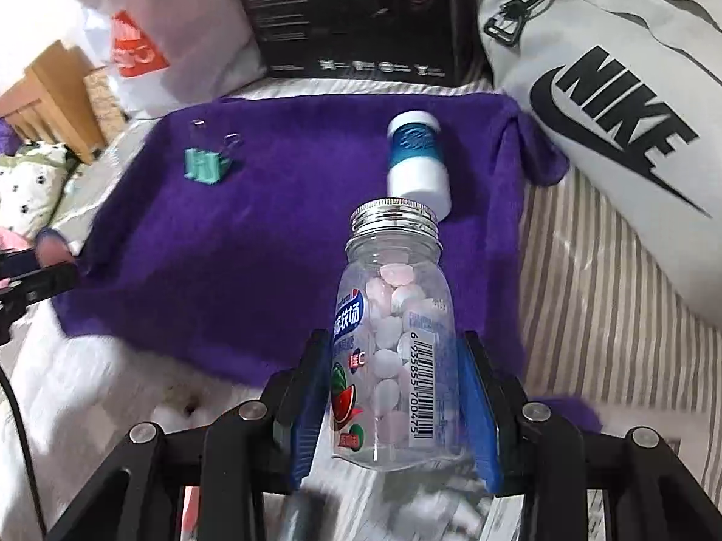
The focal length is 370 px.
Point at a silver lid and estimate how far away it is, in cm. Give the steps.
Pixel: (392, 214)
Edges: (350, 225), (436, 223)
Size in the image = sqrt((436 - 350)^2 + (225 - 223)^2) = 86 px
Actual size ≈ 2.7 cm
Depth = focal length * actual size / size in the image = 370 * 2.7 / 86 = 11.6 cm
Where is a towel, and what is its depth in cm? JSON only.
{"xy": [220, 277], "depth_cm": 23.6}
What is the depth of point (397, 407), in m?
0.083
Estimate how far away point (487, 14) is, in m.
0.251
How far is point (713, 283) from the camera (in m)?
0.150
